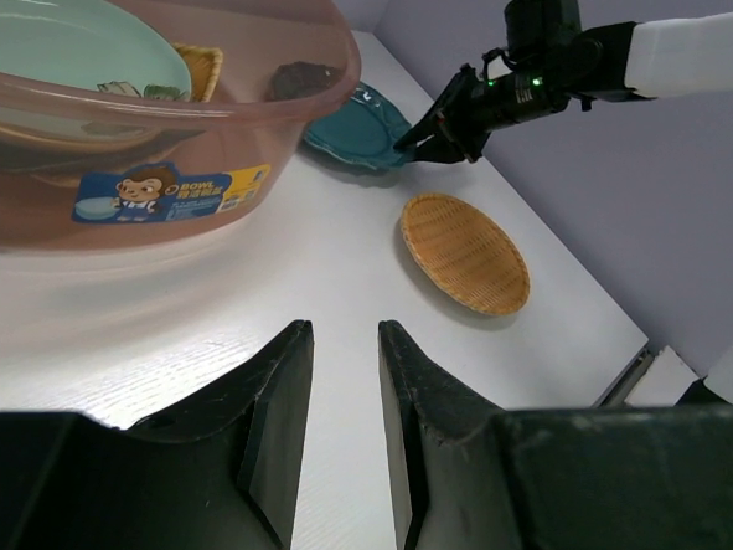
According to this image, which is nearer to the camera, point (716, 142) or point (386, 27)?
point (716, 142)

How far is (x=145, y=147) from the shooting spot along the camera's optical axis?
278 millimetres

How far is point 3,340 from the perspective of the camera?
0.294 meters

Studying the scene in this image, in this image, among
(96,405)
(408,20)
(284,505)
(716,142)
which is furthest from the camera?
(408,20)

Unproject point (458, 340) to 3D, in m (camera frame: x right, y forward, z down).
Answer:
(0.093, 0.494, 0.067)

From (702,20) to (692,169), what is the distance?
0.297 meters

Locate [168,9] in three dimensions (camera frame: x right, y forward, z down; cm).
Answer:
(-21.7, 52.5, -29.1)

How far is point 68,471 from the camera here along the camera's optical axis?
0.034m

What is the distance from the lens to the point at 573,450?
3.2cm

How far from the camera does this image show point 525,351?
0.536m

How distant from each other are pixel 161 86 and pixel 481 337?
38.9cm

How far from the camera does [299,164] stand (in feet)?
1.794

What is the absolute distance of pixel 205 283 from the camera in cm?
39.1

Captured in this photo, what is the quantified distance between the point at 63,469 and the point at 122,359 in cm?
32.5

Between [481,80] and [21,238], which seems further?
[481,80]

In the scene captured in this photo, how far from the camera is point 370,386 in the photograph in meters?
0.407

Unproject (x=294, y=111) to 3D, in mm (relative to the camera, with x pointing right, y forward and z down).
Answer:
(-47, 318, -107)

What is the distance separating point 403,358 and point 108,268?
32.2 cm

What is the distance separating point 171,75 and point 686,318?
703mm

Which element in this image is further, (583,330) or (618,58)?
(583,330)

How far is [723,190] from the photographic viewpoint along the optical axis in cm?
60.9

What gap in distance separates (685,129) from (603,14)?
0.624ft

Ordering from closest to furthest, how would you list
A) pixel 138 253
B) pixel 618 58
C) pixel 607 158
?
pixel 138 253, pixel 618 58, pixel 607 158
